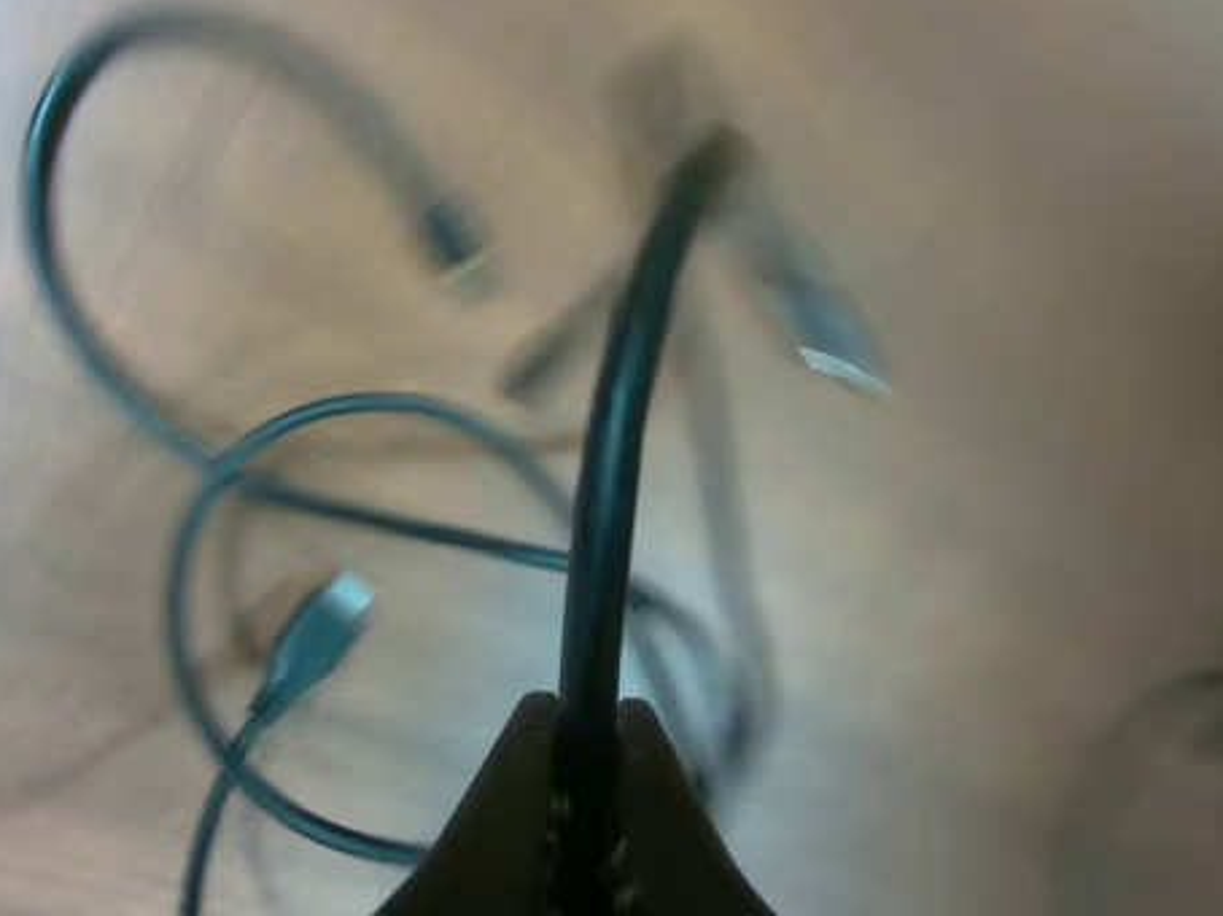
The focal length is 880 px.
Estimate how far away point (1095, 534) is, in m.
0.514
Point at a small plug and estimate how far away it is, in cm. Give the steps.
Position in the image: (324, 623)
Edges: (264, 716), (358, 575)
Size in the image = √((358 - 264)² + (716 - 575)²) = 169 px
Real size ≈ 5.7 cm
Depth = focal length · real size / size in the image = 880 · 5.7 / 169 = 29.7 cm
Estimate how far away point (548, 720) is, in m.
0.084
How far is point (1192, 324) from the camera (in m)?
0.543
